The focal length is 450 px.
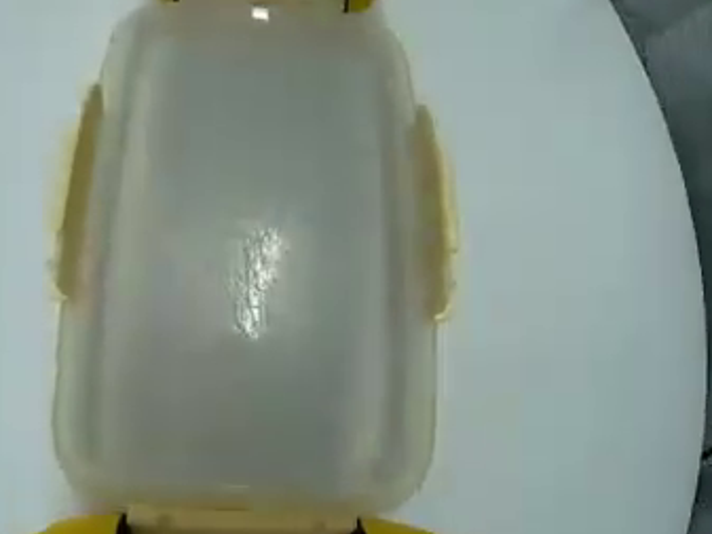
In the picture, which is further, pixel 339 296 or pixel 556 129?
pixel 556 129

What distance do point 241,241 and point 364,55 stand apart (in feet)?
0.31

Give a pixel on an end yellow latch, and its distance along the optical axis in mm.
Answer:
(241,522), 99 mm

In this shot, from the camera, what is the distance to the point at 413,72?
17.6cm

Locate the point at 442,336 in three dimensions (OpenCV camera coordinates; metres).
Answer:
(0.030, 0.023, 0.151)

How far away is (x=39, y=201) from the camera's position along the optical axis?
0.399 feet

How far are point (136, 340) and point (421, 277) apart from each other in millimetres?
95

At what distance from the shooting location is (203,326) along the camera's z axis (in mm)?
126

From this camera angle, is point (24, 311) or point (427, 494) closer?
point (24, 311)

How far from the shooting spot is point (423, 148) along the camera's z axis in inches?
6.54

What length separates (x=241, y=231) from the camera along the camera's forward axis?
13.6 centimetres

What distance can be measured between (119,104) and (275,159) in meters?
0.06

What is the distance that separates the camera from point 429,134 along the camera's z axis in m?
0.17

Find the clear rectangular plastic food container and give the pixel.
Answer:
(246, 264)

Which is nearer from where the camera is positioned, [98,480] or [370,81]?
[98,480]

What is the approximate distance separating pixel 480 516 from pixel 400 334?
75mm

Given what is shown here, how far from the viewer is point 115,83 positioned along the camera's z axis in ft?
0.45

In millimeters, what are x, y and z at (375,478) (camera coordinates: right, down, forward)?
(9, 67, 133)

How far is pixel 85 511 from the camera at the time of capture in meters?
0.10
